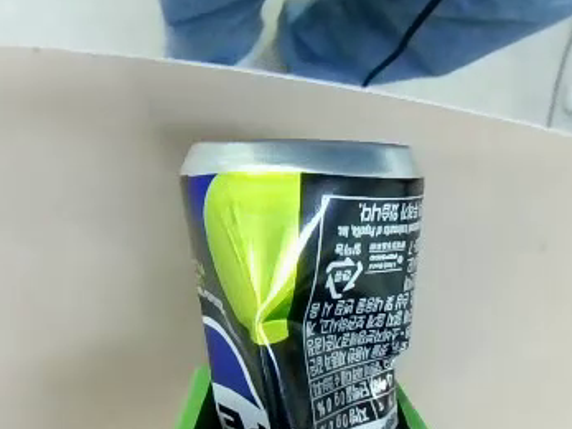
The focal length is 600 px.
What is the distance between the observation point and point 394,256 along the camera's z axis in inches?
4.41

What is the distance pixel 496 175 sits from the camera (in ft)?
0.705

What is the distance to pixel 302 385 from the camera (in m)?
0.109

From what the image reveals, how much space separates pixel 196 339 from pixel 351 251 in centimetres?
9.8

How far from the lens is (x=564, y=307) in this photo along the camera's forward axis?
8.74 inches

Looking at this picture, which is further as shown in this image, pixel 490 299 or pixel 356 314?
pixel 490 299

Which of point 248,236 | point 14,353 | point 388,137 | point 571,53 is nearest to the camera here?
point 248,236

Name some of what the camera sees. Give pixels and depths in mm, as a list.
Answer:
- black can (304, 317): 108 mm

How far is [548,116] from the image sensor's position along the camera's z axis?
1185mm

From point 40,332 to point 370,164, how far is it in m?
0.128

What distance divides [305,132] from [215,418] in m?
0.105

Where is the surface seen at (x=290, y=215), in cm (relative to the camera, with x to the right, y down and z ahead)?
(0.1, 0.0, 10.6)

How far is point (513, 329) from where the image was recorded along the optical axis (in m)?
0.217

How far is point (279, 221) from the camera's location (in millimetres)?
106

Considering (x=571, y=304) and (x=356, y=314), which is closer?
(x=356, y=314)

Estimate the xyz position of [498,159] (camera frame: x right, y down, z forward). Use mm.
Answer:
(80, -21, 215)

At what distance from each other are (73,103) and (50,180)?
1.03 inches

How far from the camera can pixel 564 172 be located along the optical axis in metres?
0.222
